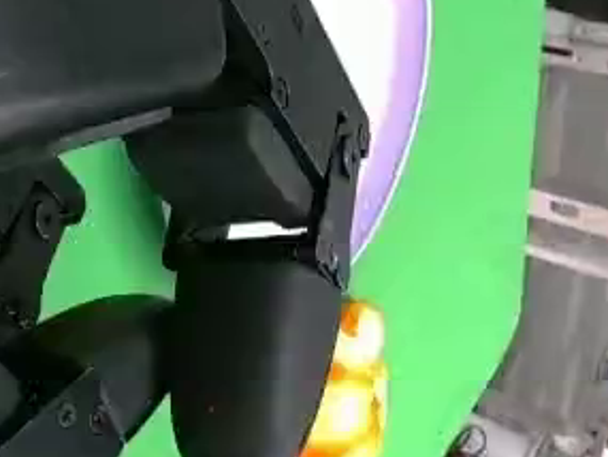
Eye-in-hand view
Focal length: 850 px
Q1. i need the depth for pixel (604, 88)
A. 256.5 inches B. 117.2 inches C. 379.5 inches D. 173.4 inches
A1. B.

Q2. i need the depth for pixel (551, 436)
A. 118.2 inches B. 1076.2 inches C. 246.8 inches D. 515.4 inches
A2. A.

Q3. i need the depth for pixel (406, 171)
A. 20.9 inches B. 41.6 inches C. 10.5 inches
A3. A.

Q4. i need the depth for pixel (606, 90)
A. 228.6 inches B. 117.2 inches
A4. B.

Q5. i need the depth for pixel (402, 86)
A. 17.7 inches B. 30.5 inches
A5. A.

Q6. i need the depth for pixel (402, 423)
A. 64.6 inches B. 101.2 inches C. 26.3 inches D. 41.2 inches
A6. C.

